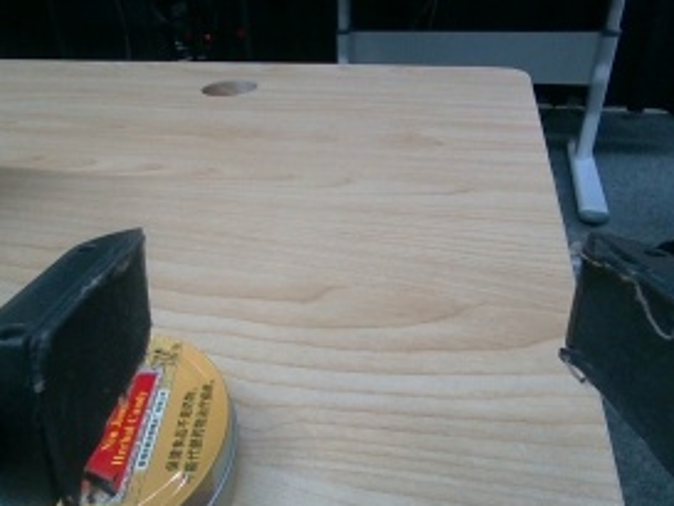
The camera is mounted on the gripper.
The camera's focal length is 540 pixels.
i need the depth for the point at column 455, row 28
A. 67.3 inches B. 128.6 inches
A.

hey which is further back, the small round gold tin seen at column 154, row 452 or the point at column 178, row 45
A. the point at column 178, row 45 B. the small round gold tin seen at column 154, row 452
A.

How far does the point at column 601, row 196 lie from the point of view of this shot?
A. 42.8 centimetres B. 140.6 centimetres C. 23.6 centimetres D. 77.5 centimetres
B.

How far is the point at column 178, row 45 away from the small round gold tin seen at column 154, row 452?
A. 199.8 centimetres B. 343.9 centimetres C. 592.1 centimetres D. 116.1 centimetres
A.

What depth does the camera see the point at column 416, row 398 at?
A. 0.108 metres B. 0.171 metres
B.

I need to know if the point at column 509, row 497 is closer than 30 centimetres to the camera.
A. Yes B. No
A.

